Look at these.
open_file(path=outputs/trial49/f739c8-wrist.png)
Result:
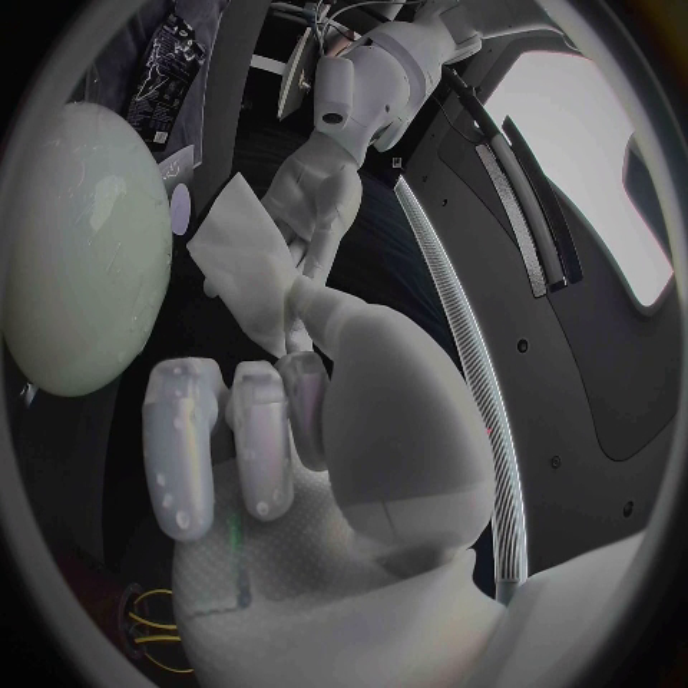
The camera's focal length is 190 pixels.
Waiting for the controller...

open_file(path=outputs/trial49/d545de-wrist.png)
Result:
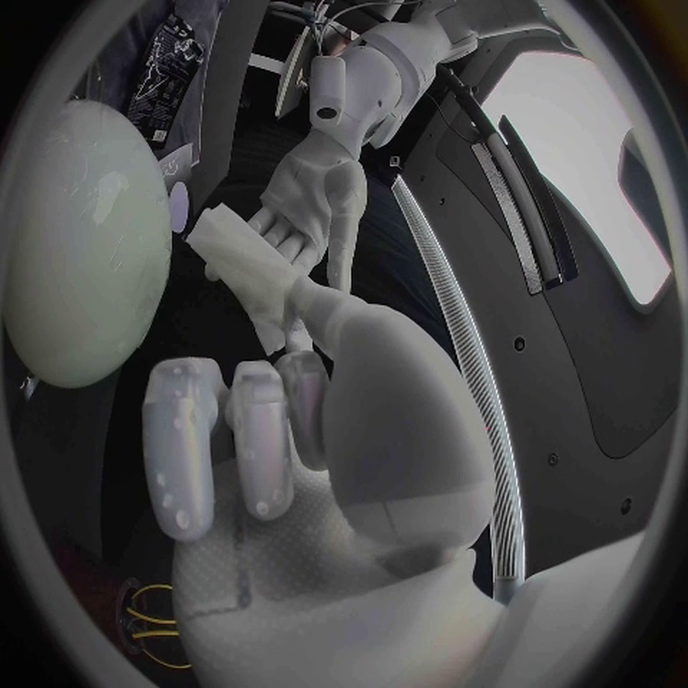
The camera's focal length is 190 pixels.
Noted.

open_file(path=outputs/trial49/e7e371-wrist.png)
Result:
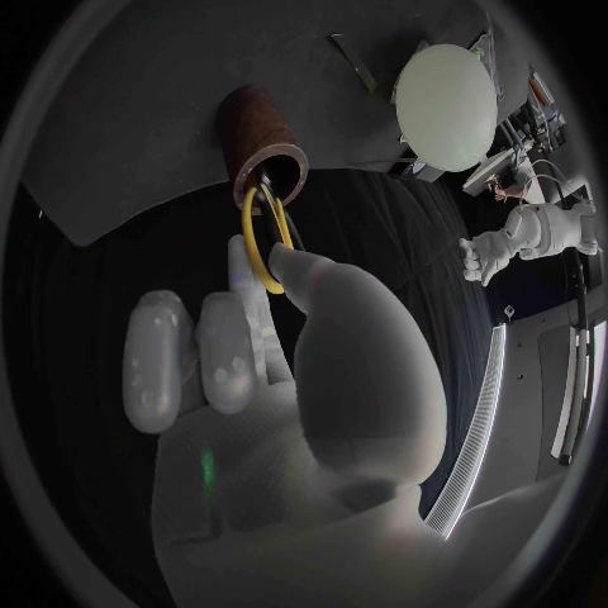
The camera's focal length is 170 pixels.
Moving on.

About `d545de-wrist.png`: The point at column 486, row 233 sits 122.5 cm from the camera.
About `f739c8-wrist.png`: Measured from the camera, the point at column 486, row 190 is 121.4 cm away.
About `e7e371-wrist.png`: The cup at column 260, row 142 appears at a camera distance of 12.7 cm.
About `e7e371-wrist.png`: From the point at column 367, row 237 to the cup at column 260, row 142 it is 77.7 cm.
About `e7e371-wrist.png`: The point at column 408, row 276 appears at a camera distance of 89.2 cm.
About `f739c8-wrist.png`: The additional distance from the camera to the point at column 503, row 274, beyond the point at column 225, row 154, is 67.7 cm.
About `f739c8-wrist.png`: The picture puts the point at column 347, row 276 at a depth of 113.9 cm.
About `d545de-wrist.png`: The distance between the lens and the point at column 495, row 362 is 110.5 cm.
